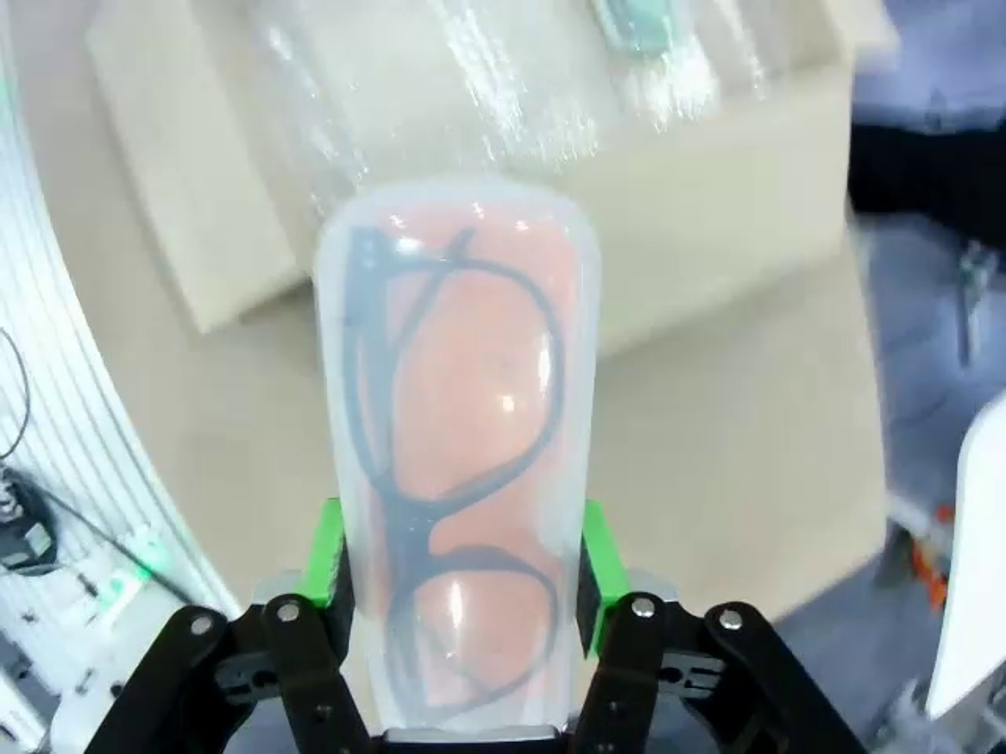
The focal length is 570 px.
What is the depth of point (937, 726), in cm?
164.6
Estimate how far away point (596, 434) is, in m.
0.425
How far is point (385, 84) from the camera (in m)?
0.330
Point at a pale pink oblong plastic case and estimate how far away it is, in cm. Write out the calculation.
Pixel: (458, 395)
Edges: (335, 455), (588, 455)
Size in pixels = 588 − 335 = 253 px
Actual size ≈ 5.7 cm
Distance = focal length × actual size / size in pixels = 570 × 5.7 / 253 = 12.8 cm
